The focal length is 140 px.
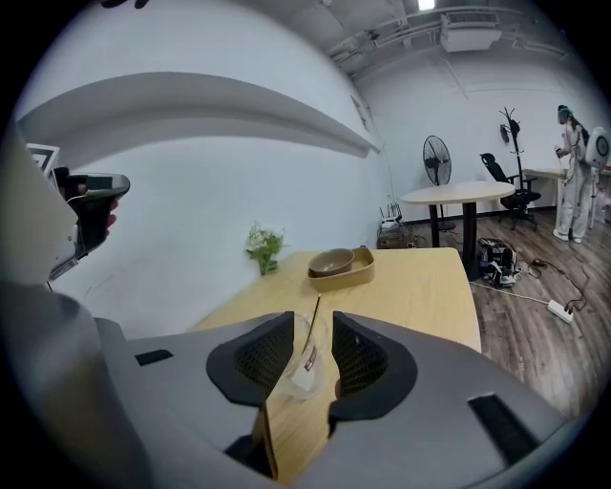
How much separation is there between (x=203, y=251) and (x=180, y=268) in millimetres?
89

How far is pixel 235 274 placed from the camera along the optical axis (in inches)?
18.75

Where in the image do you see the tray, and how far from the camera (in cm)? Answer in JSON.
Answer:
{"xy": [348, 279], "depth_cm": 30.1}

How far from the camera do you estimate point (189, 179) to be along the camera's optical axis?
363 millimetres

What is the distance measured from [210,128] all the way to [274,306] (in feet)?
2.187

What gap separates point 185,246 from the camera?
35.8 centimetres

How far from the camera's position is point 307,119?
2.510 feet

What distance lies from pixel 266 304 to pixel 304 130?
103.7 centimetres

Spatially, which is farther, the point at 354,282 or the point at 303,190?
the point at 303,190

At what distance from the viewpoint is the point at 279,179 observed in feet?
2.150

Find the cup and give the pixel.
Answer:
[308,372]

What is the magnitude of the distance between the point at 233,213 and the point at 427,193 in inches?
59.34

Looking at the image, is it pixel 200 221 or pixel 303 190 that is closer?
pixel 200 221

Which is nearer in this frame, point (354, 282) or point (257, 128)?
point (354, 282)

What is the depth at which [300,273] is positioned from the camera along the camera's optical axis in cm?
47.1

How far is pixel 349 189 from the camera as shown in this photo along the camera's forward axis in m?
1.266

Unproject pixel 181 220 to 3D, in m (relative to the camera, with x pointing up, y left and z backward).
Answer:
(0.067, 0.385, -0.350)

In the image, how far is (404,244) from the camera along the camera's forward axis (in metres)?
1.568

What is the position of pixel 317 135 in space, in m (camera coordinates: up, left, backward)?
(0.813, -0.064, -0.943)
